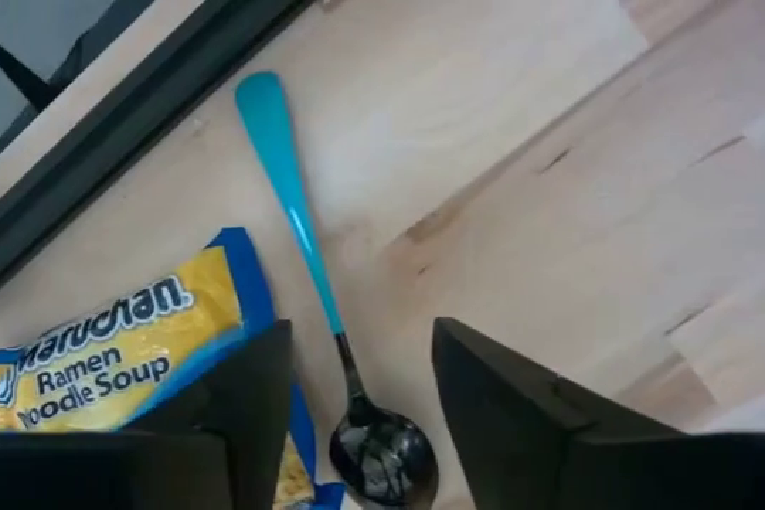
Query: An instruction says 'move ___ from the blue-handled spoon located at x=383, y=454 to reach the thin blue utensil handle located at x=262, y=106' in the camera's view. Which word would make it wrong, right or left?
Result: Right
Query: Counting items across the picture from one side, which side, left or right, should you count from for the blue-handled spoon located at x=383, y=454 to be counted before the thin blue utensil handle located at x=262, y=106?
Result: Right
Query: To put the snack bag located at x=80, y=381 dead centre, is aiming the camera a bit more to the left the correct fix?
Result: Yes
